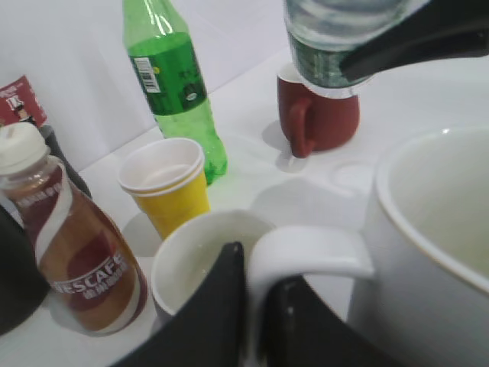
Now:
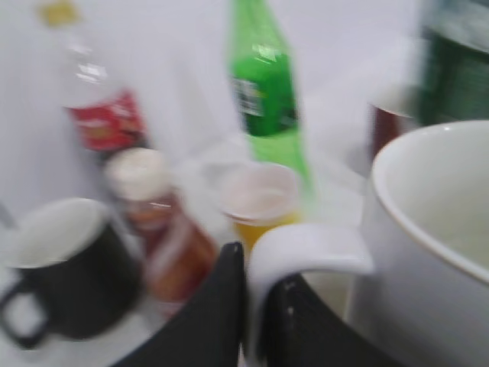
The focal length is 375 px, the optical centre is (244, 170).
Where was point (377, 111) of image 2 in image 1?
[278, 81]
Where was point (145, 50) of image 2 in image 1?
[40, 41]
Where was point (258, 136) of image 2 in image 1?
[162, 114]
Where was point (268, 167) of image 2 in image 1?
[171, 141]
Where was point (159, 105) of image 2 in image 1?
[64, 98]
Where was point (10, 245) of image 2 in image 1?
out of view
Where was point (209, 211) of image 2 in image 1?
[127, 199]
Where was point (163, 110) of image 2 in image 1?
[70, 103]
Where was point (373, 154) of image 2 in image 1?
[281, 124]
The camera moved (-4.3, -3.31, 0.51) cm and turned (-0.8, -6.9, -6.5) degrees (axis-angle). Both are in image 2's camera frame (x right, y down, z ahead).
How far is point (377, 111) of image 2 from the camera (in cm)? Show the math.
Match in image 1: (278, 81)
Lens distortion: small
With the camera's turn undone = (278, 81) rotated by (0.8, 6.9, 6.5) degrees = (335, 81)
Disparity in x = 335 − 377 = -42 px
Pixels from centre = 335 − 244 = 91 px
Depth = (focal length × move right − pixels from centre × move ahead) ÷ disparity = (375 × (-4.3) − 91 × 0.51) ÷ (-42) = (-1612.5 − 46.41) ÷ (-42) = -1658.91 ÷ (-42) = 39.5 cm
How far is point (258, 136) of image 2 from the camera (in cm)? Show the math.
Match in image 1: (162, 114)
Lens distortion: small
With the camera's turn undone = (162, 114) rotated by (0.8, 6.9, 6.5) degrees = (215, 103)
Disparity in x = 215 − 258 = -43 px
Pixels from centre = 215 − 244 = -29 px
Depth = (focal length × move right − pixels from centre × move ahead) ÷ disparity = (375 × (-4.3) − (-29) × 0.51) ÷ (-43) = (-1612.5 − (-14.79)) ÷ (-43) = -1597.71 ÷ (-43) = 37.2 cm
